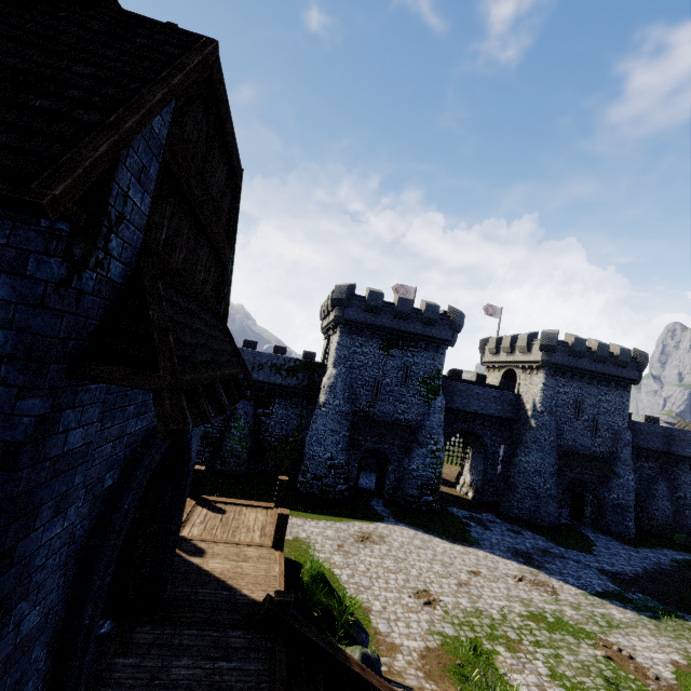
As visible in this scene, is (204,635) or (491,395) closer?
(204,635)

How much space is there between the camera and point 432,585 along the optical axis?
16.7m

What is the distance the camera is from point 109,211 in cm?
280

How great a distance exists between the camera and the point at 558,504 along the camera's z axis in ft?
104

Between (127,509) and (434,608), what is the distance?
15855 mm

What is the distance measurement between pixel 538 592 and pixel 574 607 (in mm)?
1599

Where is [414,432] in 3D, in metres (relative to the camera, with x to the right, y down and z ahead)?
(5.78, 7.33, 29.14)

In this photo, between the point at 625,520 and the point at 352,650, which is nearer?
the point at 352,650

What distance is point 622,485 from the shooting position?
106 ft

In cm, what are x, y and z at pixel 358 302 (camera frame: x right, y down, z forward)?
(113, -357, 2895)

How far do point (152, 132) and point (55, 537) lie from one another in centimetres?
371

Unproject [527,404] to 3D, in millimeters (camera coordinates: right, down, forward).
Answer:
(17788, 5753, 33781)

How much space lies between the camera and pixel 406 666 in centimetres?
1148

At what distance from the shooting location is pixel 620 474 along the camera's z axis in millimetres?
32438

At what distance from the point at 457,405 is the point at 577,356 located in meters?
11.8

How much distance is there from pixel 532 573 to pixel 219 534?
19.0 meters

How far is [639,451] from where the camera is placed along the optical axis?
116 feet

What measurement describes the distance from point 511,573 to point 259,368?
2271 cm

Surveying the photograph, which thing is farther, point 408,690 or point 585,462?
point 585,462

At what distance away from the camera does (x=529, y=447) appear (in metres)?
32.0

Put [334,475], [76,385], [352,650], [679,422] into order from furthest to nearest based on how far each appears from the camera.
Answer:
[679,422], [334,475], [352,650], [76,385]

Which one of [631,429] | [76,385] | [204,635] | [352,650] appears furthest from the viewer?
[631,429]

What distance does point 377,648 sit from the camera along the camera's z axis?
12125 millimetres
